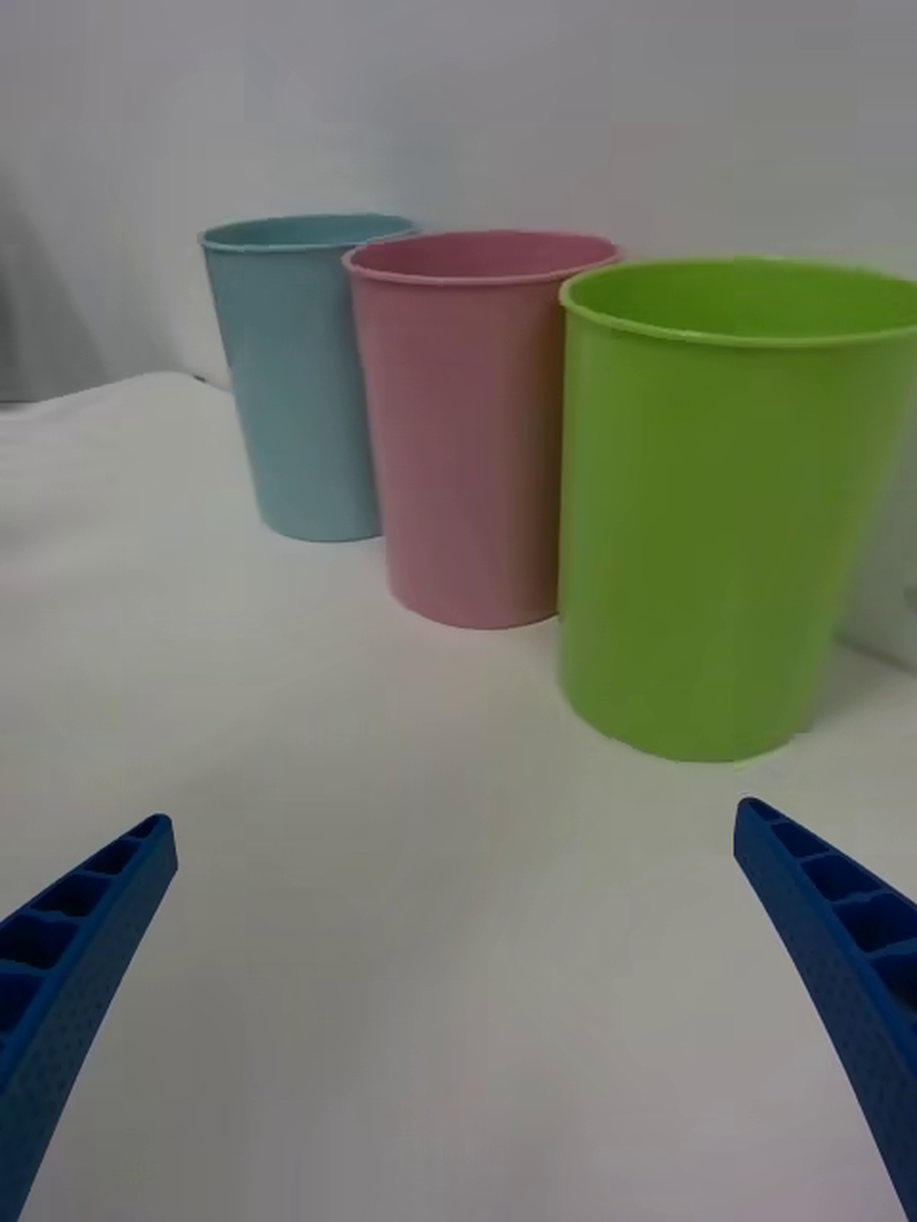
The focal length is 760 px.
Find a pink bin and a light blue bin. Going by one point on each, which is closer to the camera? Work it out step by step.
Pink bin: at (463, 367), depth ≈ 40.1 cm
Light blue bin: at (285, 316), depth ≈ 49.7 cm
Comparison: 40.1 < 49.7
Closer: pink bin
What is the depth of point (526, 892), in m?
0.337
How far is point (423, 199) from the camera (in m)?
0.581
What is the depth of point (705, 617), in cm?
34.5
